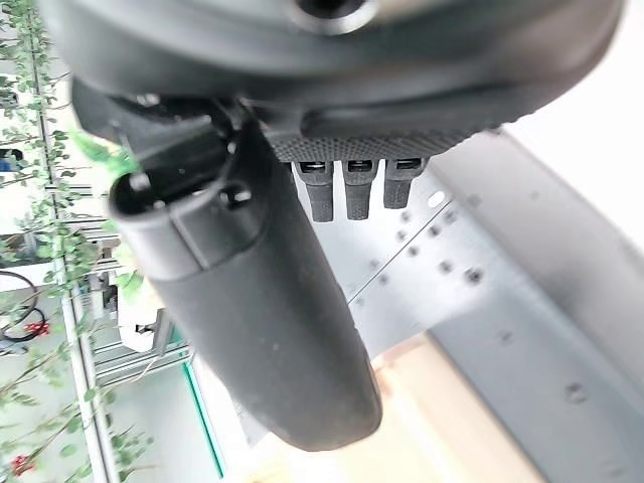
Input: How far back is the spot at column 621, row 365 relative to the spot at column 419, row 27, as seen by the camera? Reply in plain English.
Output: Around 19.8 cm deeper.
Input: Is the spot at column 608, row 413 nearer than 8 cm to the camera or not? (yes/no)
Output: No.
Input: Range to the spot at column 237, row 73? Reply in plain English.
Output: The spot at column 237, row 73 sits about 4.9 cm away.
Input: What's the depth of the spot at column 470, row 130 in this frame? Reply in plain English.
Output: The spot at column 470, row 130 sits about 6.3 cm away.
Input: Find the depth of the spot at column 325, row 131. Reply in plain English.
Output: That's 6.4 cm.
